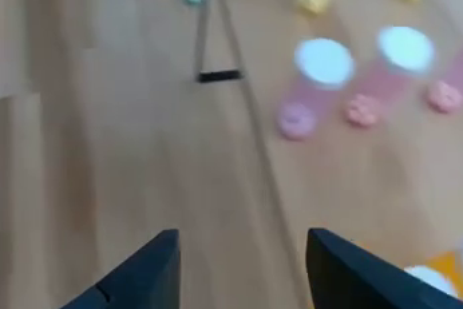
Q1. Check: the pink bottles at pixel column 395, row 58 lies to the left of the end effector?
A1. no

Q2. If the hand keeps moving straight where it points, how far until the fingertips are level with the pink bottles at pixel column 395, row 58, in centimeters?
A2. 12.0 centimeters

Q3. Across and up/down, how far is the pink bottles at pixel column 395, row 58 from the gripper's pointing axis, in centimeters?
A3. right: 8.0 centimeters / up: 3.4 centimeters

